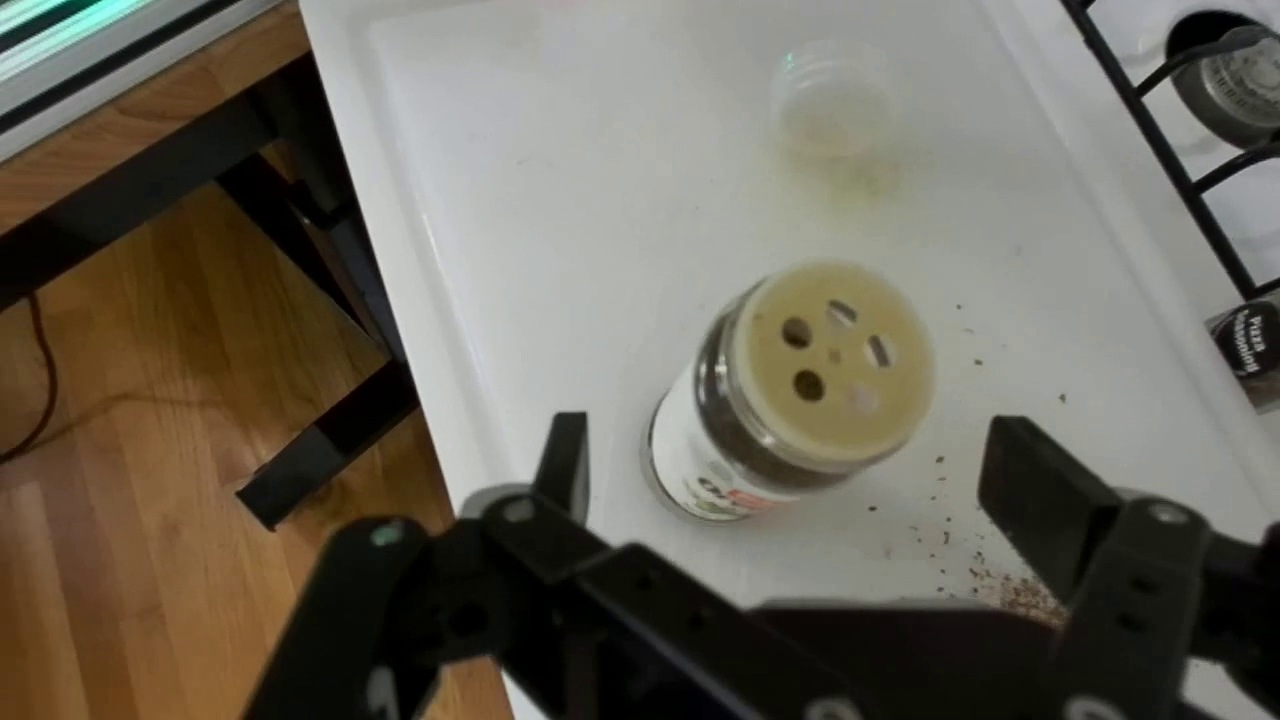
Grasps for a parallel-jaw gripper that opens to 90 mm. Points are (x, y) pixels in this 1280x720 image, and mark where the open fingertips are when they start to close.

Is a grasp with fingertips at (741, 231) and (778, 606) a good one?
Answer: Yes

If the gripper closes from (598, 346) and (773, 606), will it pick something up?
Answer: No

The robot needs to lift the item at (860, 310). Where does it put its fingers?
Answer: [[686, 286], [873, 519]]

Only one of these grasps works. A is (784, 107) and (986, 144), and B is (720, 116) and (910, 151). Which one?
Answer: B

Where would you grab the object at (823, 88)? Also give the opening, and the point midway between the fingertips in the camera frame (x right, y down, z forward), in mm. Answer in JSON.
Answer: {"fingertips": [[712, 97], [919, 142]], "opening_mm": 80, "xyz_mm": [63, -89, 269]}

